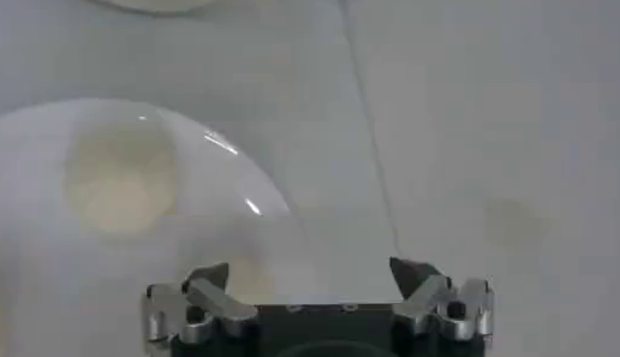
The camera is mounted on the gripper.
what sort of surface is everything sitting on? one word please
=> table
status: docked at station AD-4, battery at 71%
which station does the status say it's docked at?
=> it's docked at station AD-4.
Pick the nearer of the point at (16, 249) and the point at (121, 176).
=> The point at (16, 249)
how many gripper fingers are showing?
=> there are two gripper fingers showing.
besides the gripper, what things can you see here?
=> a shiny white plate, edge of a pale round thing
